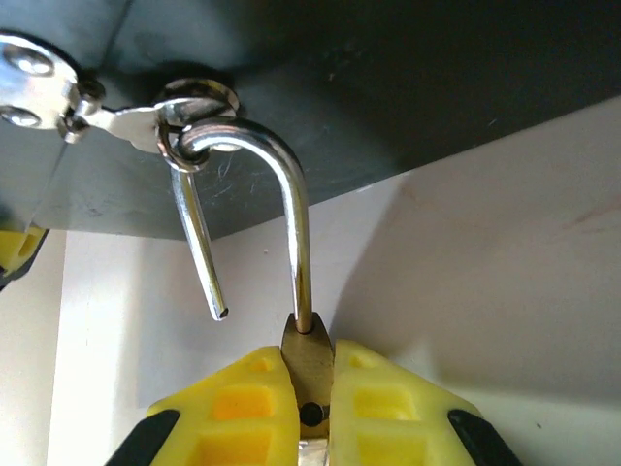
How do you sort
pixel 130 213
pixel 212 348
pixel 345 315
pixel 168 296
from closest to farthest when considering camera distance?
pixel 345 315 < pixel 130 213 < pixel 212 348 < pixel 168 296

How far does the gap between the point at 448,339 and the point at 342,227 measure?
4.3cm

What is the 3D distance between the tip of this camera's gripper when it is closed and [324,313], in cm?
2.2

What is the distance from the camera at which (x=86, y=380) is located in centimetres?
36.3

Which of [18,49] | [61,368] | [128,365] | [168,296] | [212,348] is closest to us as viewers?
[18,49]

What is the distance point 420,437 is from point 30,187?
0.129 meters

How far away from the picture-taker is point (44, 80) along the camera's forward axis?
2.46 inches

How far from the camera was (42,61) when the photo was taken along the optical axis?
0.059m

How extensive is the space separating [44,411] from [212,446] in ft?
2.072

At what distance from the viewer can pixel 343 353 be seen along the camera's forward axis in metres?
0.086

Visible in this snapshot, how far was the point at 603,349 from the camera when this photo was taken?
61mm

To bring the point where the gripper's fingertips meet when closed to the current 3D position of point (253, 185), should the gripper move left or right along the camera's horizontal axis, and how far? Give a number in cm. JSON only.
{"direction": "left", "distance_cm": 1.7}

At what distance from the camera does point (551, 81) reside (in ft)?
0.204

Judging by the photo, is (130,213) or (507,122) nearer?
(507,122)

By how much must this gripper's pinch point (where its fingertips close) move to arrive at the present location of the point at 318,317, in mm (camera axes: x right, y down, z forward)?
(1, -12, 3)

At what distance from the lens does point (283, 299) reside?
13.0cm

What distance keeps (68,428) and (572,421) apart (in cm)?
49.0

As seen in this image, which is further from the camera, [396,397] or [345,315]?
[345,315]

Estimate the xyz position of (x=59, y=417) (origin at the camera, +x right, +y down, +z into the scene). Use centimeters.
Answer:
(-30.0, 22.3, 45.5)

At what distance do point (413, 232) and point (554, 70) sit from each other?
43mm

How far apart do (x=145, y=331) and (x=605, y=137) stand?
0.812 feet

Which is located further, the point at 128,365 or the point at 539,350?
the point at 128,365

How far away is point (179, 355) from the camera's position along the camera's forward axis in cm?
19.3

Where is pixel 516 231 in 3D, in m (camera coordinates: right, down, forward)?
(0.040, 0.000, 0.074)

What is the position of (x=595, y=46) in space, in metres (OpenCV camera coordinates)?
(0.042, -0.027, 0.055)

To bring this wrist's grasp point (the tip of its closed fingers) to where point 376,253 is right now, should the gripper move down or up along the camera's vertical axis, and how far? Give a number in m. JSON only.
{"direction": "up", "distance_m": 0.028}

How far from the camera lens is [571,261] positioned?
0.066 m
